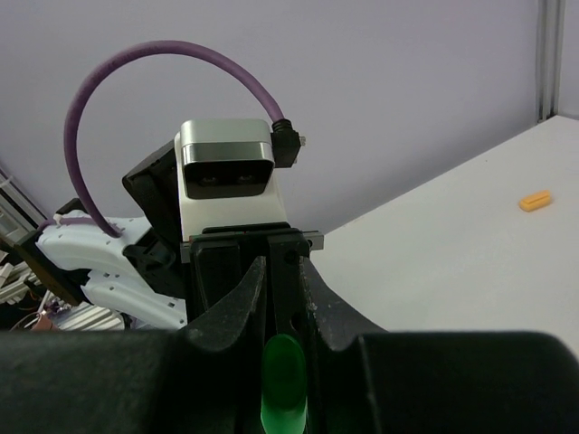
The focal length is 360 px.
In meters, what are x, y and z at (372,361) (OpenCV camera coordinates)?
(0.008, 0.014, 0.035)

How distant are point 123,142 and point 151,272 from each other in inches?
15.00

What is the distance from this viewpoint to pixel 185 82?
577 mm

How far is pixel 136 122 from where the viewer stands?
58.8 centimetres

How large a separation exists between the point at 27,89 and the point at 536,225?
31.73 inches

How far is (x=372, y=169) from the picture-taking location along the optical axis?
29.67 inches

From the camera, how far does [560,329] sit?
420 millimetres

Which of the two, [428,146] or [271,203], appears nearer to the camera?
[271,203]

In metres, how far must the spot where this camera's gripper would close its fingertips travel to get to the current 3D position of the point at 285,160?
0.056

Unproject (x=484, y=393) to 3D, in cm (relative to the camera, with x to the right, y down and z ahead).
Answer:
(1.7, 1.6, 3.1)

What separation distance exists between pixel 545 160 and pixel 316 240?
2.139ft

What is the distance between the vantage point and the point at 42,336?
0.035 meters

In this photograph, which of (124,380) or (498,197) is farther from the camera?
(498,197)

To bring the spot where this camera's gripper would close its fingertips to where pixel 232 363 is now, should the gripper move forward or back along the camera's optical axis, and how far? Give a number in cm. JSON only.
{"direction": "back", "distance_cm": 9.8}

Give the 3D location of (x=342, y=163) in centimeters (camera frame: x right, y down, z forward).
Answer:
(11.2, -11.3, 72.7)

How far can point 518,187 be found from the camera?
2.043ft

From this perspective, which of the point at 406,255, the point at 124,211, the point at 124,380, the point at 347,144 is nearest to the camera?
the point at 124,380

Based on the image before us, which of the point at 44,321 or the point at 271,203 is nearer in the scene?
the point at 271,203

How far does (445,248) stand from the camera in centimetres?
58.1

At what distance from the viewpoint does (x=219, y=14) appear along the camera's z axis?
1.786 ft

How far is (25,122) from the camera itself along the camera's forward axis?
55.0 centimetres

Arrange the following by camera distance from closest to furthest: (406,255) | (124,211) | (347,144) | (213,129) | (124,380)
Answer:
(124,380) < (213,129) < (406,255) < (124,211) < (347,144)

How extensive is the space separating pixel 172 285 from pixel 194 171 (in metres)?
0.172

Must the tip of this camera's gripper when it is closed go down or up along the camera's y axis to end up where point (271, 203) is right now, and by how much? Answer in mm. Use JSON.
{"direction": "up", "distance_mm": 29}

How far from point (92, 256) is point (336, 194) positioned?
0.503 metres

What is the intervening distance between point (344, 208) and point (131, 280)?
1.568ft

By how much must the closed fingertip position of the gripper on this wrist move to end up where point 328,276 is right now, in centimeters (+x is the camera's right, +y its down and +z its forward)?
(7.5, 8.2, 48.3)
